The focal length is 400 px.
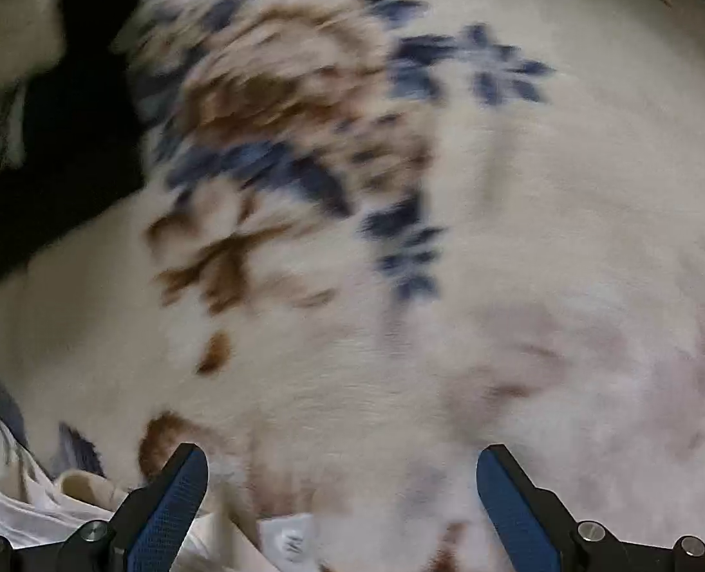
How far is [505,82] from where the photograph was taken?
0.166 meters

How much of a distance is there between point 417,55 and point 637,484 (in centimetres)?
21.3

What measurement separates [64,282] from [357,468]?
6.19 inches

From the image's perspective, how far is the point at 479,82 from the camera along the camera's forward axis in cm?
16.6

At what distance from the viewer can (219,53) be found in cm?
17.8

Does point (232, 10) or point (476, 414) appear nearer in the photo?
point (476, 414)

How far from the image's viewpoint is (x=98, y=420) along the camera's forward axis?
13.7cm

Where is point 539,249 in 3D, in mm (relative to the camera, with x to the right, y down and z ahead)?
(72, -16, 143)

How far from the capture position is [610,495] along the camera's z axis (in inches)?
4.52

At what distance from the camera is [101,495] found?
0.124 meters

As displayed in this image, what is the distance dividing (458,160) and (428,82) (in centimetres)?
4.6

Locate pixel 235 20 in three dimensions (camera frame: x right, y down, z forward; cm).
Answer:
(-6.4, -15.4, 18.5)

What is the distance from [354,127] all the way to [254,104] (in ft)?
0.158

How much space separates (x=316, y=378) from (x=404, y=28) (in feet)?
0.580

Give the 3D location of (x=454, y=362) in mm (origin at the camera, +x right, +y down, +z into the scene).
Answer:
(35, 26, 132)

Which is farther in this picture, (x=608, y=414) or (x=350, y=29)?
(x=350, y=29)

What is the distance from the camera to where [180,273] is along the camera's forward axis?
0.497 ft

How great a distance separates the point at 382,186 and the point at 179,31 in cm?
16.5

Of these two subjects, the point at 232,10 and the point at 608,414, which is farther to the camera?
the point at 232,10

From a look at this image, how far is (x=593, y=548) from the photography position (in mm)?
58

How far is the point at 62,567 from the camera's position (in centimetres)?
4.6
